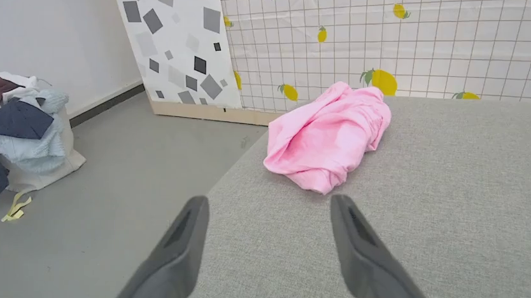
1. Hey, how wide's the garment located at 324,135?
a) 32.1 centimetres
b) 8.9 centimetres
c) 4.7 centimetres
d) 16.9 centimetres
d)
